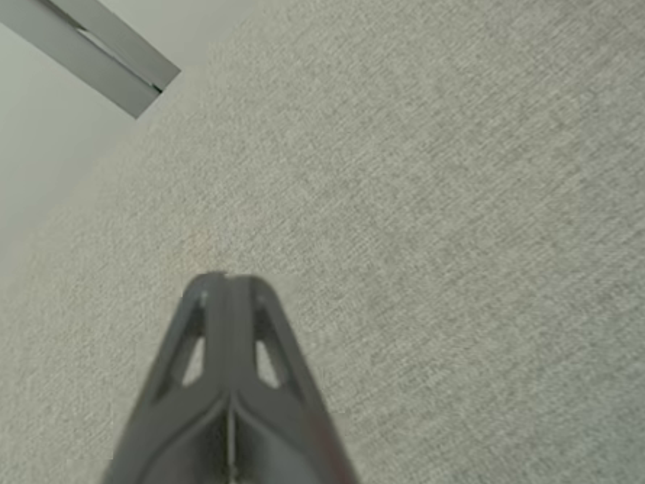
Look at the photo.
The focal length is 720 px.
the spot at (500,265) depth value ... 19.1 cm
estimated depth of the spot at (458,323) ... 19.1 cm
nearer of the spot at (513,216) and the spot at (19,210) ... the spot at (513,216)
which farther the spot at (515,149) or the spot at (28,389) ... the spot at (28,389)
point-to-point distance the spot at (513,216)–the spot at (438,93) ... 6.0 cm
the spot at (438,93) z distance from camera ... 23.8 cm
